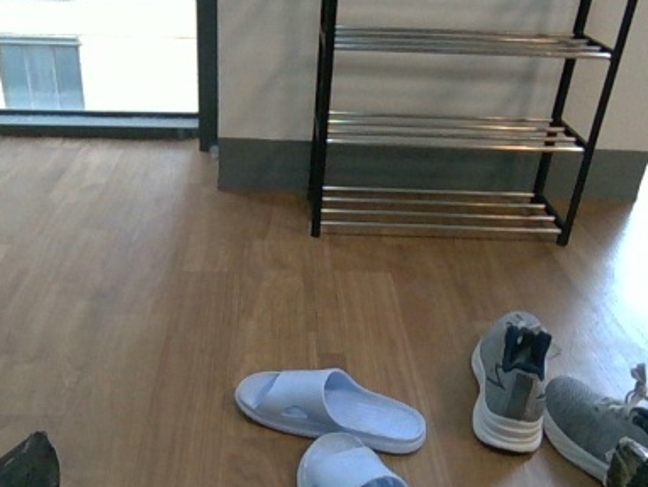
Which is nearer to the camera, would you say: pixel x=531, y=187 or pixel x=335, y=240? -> Going with pixel x=335, y=240.
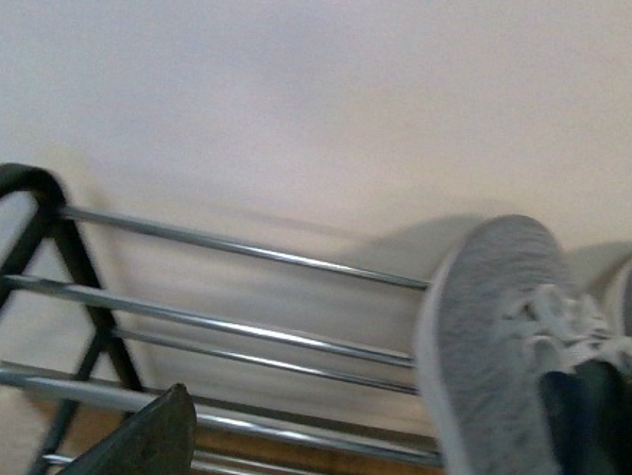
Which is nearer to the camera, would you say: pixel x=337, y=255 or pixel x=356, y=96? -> Going with pixel x=356, y=96.
